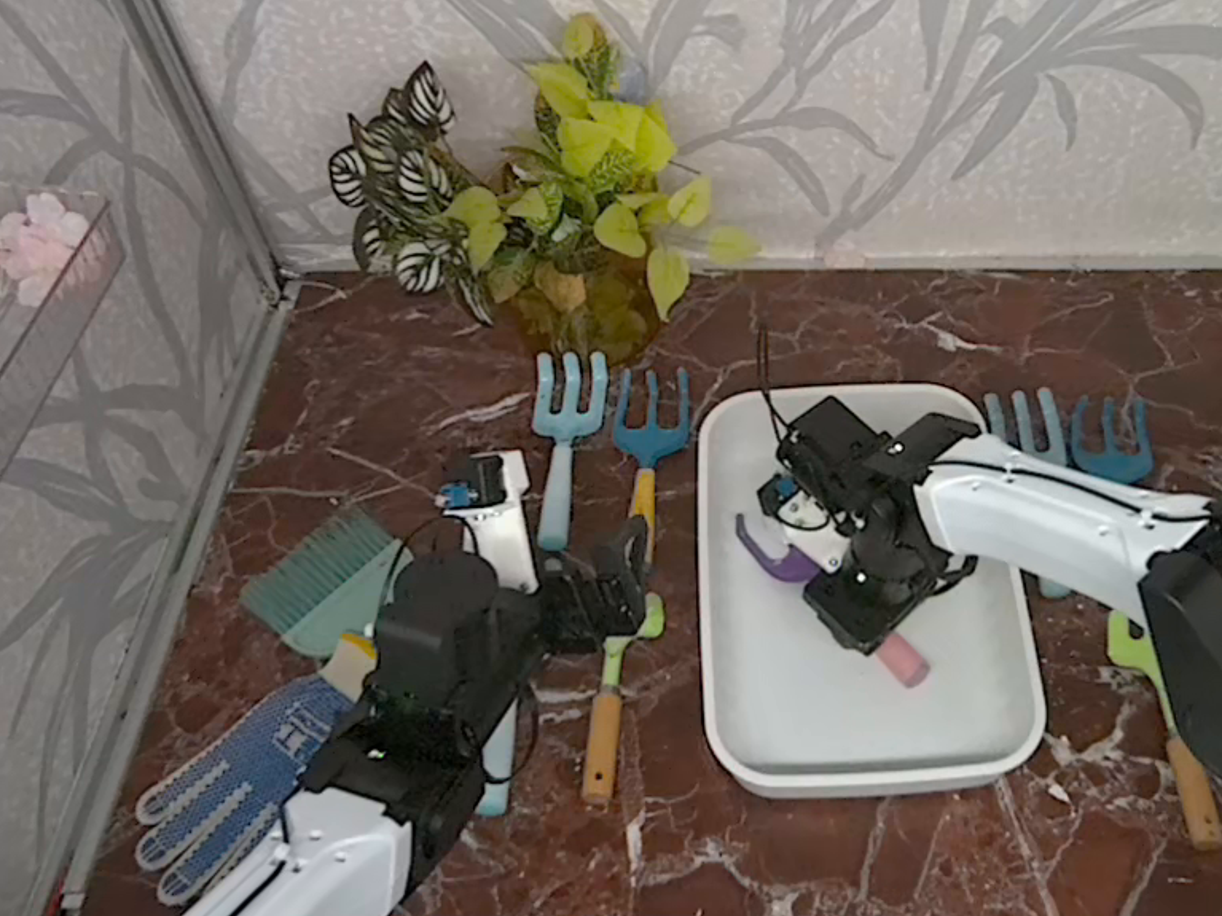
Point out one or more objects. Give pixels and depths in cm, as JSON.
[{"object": "potted plant amber vase", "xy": [572, 230], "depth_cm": 102.5}, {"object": "pink artificial flowers", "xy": [27, 252], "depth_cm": 78.1}]
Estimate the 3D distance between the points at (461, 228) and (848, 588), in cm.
42.8
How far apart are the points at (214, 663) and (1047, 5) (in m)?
0.90
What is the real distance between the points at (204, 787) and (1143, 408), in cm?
85.3
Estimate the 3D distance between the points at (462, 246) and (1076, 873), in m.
0.67
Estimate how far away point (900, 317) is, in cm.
118.7
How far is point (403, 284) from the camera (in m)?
1.00
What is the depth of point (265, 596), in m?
0.97
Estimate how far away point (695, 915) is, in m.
0.83
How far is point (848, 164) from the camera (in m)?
1.18
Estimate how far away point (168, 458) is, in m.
1.09
